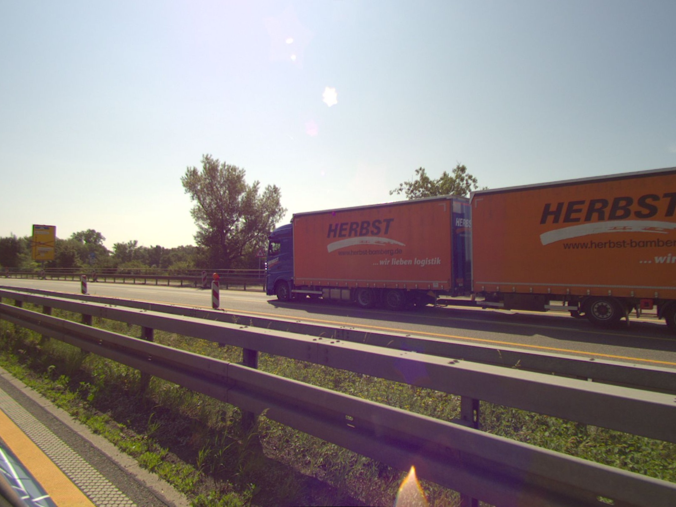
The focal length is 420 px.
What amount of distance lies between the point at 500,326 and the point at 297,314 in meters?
7.31

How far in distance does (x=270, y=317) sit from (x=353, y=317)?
3.02 metres

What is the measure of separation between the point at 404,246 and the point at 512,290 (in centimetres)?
418

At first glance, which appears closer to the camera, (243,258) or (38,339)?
(38,339)

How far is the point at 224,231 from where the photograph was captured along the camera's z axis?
3906 cm

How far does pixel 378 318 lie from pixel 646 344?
7.51m

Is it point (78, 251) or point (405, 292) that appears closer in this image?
point (405, 292)

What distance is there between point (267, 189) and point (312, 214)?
2551 centimetres

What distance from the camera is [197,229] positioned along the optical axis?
130 ft

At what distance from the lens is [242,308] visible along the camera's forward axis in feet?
60.8

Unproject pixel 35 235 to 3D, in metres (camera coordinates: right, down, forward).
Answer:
(-44.94, -2.54, 62.86)

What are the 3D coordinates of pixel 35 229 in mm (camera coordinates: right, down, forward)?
(-44927, -3444, 62861)

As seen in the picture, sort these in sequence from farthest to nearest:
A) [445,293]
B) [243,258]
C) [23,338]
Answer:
[243,258], [445,293], [23,338]

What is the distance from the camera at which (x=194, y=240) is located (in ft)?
130

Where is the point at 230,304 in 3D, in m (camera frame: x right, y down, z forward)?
(-5.16, 2.41, 20.33)

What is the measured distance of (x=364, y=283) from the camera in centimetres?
1660

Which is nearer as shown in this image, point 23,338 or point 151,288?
point 23,338

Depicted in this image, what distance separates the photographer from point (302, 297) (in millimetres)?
19070

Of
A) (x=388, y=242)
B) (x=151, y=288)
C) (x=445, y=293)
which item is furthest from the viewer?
(x=151, y=288)

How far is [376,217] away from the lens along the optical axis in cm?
1621

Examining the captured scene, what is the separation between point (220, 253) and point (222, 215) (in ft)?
13.4

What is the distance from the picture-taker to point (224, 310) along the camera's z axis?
59.9 feet

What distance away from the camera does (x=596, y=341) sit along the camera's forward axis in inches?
424
